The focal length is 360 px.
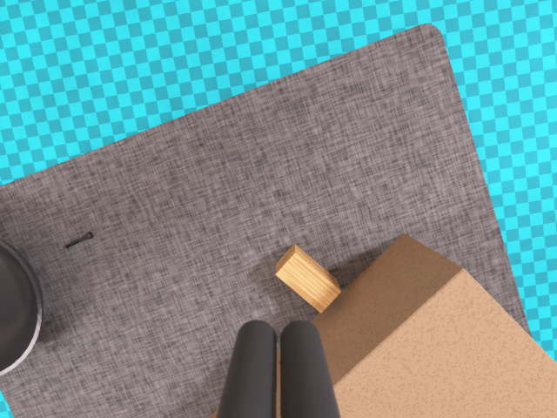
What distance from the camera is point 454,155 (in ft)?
0.901

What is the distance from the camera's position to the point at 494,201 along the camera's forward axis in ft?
0.922

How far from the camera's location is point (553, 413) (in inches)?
7.74

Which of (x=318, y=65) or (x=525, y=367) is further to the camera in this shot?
(x=318, y=65)

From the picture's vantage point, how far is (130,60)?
0.273 meters

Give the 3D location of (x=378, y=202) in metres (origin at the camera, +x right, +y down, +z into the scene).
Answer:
(0.078, -0.005, 0.280)

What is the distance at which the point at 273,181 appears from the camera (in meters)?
0.280

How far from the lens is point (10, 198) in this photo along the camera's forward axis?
28.5cm

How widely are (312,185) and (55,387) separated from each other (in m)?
0.276

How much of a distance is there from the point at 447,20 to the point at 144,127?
0.792 ft

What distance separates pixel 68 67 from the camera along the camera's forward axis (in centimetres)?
27.4

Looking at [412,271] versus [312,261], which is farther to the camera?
[312,261]

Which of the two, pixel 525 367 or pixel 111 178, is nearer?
pixel 525 367

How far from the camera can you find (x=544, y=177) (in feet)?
0.912

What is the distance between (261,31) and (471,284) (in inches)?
8.71

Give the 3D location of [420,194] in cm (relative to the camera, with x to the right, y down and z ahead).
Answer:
(11.1, -1.1, 27.9)

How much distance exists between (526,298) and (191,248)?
274 mm
